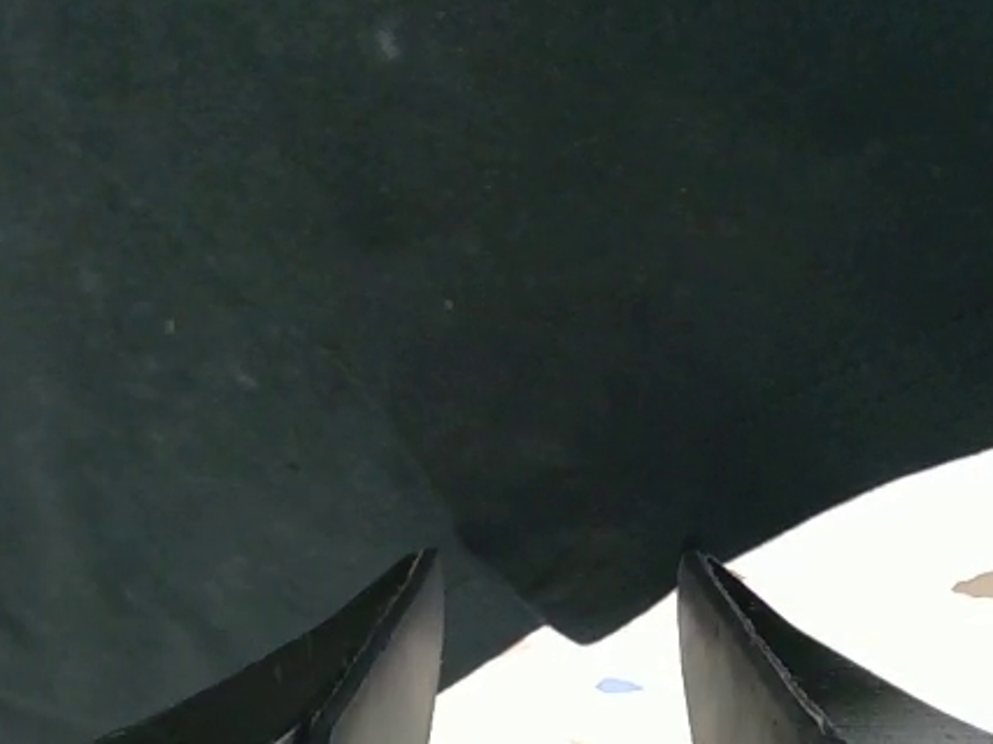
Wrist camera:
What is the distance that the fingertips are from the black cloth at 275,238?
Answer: approx. 66 mm
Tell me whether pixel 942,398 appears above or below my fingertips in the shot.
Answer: above
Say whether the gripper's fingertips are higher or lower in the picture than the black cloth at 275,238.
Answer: lower
